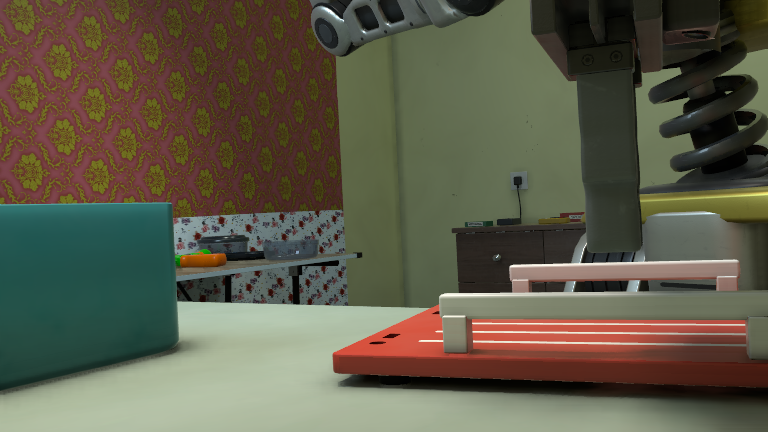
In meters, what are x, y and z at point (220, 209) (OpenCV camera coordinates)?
(-0.600, -0.024, 2.667)

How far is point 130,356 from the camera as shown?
1.498 feet

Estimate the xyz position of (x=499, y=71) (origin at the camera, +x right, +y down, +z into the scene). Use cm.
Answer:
(55.0, -68.7, 346.0)

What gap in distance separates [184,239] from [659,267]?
221.2 centimetres

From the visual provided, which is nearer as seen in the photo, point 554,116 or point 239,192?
point 239,192

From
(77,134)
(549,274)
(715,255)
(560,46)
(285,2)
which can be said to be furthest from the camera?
(285,2)

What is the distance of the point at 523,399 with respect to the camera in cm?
31.9

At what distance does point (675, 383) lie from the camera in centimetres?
30.6

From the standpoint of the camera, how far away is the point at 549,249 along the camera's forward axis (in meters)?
2.891

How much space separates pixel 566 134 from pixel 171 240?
2.995 meters

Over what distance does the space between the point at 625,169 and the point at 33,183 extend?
2.064 m

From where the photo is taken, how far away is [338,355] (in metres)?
0.362

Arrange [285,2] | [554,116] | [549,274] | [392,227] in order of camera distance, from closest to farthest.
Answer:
[549,274], [285,2], [554,116], [392,227]

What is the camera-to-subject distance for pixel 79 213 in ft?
1.407

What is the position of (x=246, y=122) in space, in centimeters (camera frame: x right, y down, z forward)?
(-53.1, -36.1, 280.6)

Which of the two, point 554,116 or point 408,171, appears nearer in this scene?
point 554,116

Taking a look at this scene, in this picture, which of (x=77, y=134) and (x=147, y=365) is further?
(x=77, y=134)

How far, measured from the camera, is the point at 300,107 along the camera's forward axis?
3097mm

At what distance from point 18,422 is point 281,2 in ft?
9.446

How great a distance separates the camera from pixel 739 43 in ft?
2.213

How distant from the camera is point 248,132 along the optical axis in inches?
110.75

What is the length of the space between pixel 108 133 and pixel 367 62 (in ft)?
5.223

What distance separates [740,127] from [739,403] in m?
2.959
